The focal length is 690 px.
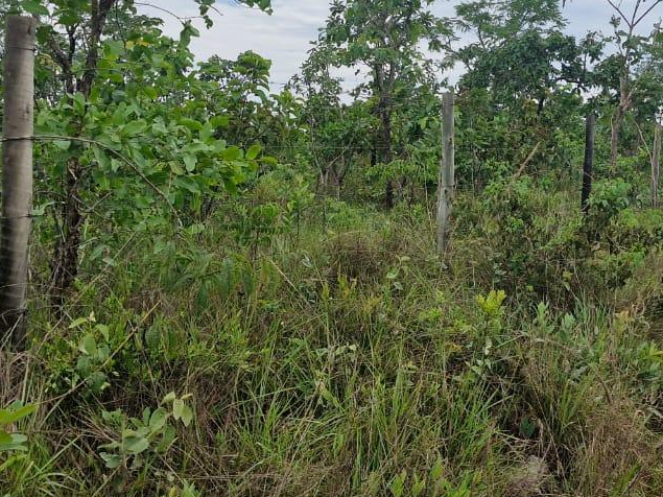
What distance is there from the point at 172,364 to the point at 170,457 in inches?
17.2

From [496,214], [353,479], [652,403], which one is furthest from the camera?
[496,214]

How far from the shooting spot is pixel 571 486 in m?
3.39

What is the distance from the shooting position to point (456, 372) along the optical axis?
379cm

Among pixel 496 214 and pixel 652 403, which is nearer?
pixel 652 403

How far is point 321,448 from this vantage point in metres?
3.01

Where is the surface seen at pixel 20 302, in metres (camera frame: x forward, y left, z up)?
(2.88, 1.21, -0.20)

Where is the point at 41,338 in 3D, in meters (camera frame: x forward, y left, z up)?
(3.11, 1.21, -0.37)

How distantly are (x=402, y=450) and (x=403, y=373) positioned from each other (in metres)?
0.51

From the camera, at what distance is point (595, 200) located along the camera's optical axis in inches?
219

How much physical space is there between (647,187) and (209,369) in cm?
1098

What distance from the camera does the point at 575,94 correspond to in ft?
33.2

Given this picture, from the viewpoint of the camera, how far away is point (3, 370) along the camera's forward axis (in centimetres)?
278

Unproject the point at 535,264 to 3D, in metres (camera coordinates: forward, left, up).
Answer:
(5.14, -1.55, -0.12)

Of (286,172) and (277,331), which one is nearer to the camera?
(277,331)

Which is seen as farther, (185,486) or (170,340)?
(170,340)

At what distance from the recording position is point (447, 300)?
167 inches

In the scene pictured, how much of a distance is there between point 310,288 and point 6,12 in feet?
6.82

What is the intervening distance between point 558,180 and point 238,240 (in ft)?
19.9

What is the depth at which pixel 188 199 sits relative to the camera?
3.63m

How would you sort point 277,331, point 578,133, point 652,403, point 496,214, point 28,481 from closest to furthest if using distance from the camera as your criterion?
1. point 28,481
2. point 277,331
3. point 652,403
4. point 496,214
5. point 578,133

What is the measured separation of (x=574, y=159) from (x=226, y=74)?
254 inches

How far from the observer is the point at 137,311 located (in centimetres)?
341
